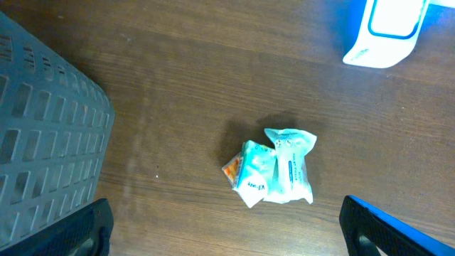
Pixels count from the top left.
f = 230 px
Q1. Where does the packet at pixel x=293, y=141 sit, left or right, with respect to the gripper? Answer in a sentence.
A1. For alignment with the packet at pixel x=293, y=141, the direction of travel is right.

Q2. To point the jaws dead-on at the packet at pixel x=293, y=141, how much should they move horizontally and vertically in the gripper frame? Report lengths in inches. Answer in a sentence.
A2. To line the gripper up with the packet at pixel x=293, y=141 in its own frame, it should move 3.9 in right and 4.0 in down.

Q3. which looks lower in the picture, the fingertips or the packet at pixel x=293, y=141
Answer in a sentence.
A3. The fingertips are lower in the picture.

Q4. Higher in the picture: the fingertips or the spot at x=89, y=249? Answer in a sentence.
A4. The fingertips are higher in the picture.

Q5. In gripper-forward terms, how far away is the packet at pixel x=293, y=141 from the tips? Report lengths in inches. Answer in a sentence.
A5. The packet at pixel x=293, y=141 lies ahead of the gripper tips, along the gripper axis, by 9.3 in.

